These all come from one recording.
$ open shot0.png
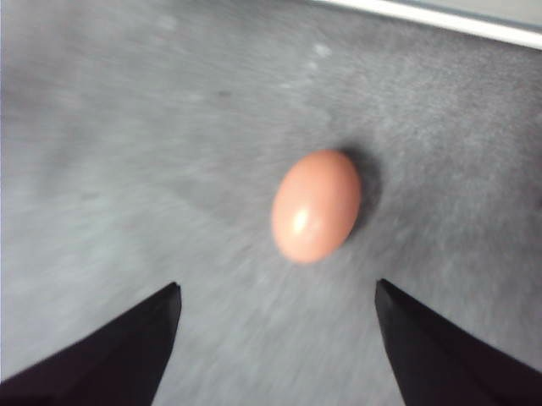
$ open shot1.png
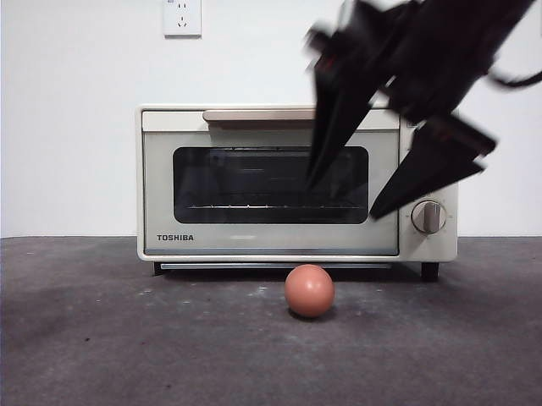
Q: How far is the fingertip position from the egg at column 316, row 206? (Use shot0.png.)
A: around 7 centimetres
